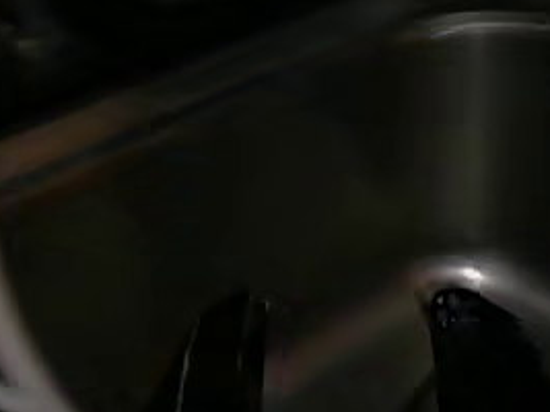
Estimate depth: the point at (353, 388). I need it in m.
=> 0.470 m from the camera.
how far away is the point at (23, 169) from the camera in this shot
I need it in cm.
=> The camera is 36.1 cm from the point at (23, 169).
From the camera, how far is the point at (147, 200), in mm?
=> 393 mm, roughly.
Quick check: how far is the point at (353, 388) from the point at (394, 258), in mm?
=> My estimate is 83 mm.
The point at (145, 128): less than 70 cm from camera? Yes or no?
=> yes
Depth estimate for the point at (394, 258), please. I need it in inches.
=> It's 19.8 in away.
